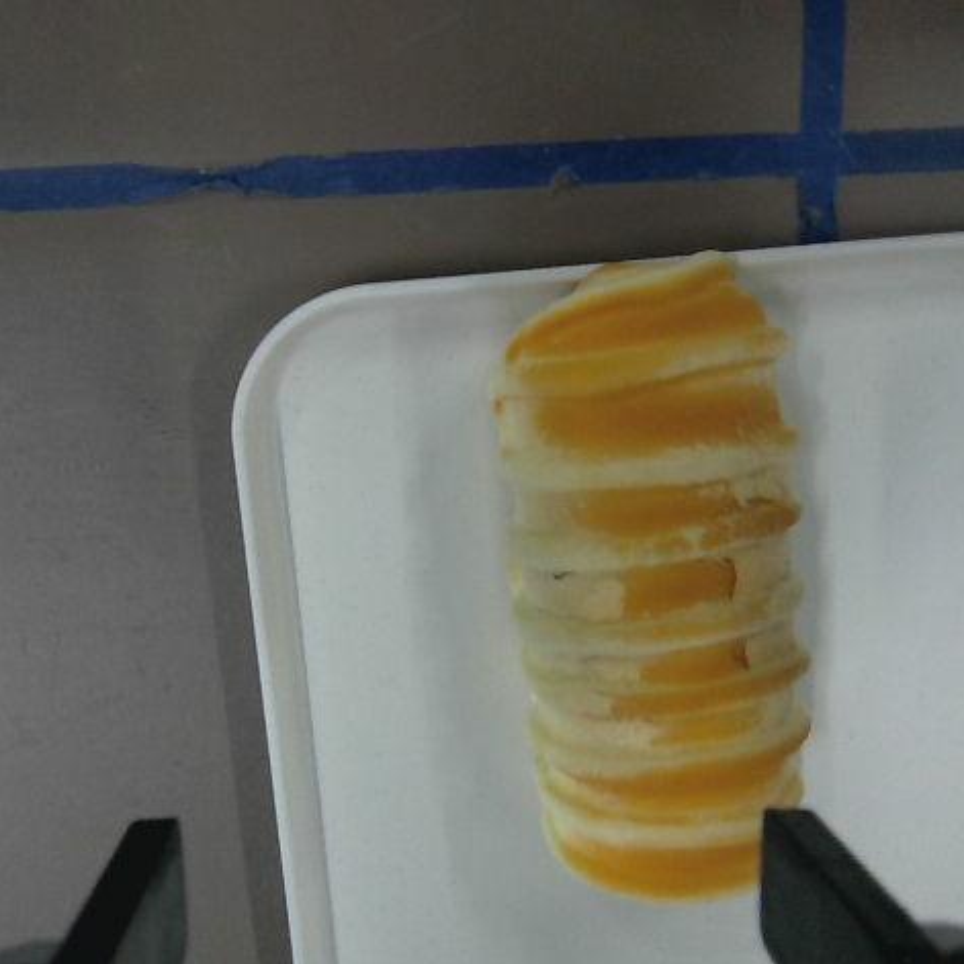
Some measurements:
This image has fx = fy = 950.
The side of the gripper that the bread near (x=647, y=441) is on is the right.
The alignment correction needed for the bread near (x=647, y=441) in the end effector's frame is 4.1 cm right and 6.4 cm up.
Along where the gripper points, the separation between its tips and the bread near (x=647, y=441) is 4.5 cm.
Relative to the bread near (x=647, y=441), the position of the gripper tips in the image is lower.
